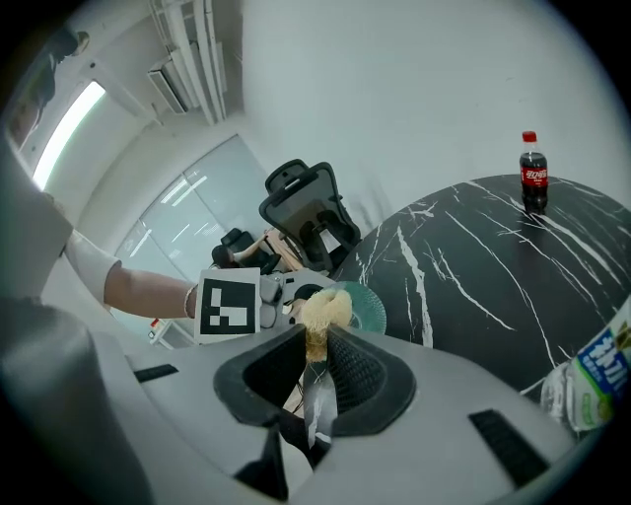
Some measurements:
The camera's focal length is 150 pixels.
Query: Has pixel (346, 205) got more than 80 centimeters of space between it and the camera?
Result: Yes.
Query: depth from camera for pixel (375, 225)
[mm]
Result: 1336
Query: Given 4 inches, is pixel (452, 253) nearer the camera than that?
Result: No.
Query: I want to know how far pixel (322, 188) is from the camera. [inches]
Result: 35.3
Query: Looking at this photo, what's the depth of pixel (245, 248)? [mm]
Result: 2050
